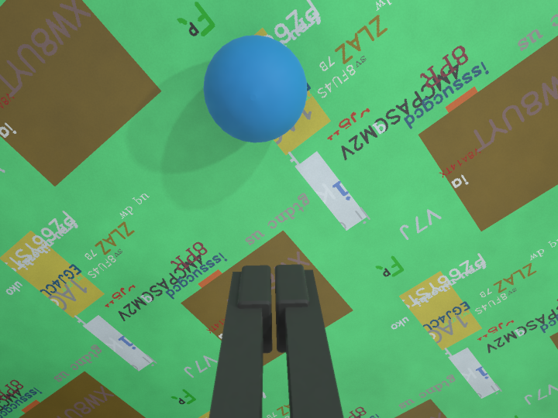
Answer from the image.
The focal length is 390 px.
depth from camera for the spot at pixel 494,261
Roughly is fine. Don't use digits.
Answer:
twenty-five centimetres
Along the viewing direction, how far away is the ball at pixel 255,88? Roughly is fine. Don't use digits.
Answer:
sixteen centimetres
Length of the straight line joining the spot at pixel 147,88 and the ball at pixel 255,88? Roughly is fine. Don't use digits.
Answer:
eight centimetres
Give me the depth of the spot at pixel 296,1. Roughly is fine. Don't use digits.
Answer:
nineteen centimetres
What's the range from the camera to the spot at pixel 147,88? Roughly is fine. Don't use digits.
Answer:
twenty-one centimetres
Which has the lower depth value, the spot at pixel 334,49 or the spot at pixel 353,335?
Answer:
the spot at pixel 334,49
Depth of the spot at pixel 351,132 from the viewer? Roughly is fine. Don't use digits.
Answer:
twenty-two centimetres
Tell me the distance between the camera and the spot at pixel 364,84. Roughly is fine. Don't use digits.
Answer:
twenty-one centimetres
